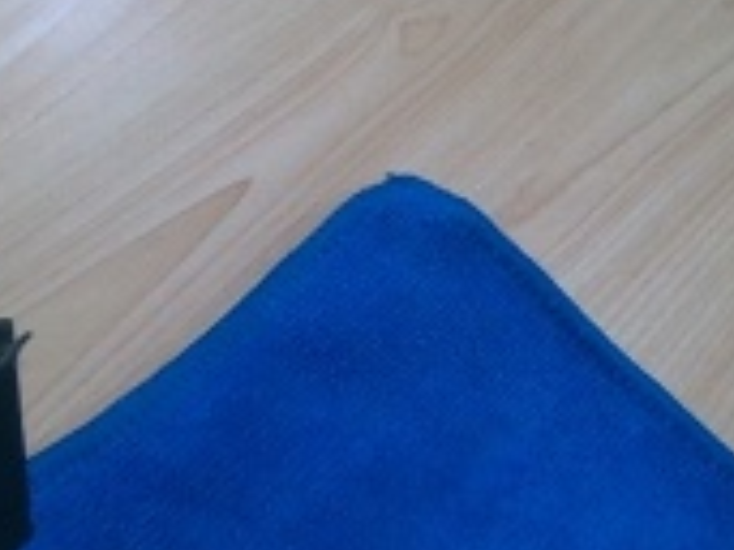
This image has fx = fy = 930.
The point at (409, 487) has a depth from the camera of 0.191 meters.
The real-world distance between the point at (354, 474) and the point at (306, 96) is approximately 0.109 meters.
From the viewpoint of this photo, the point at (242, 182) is 0.233 meters away.
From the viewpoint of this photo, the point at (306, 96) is 0.252 meters away.
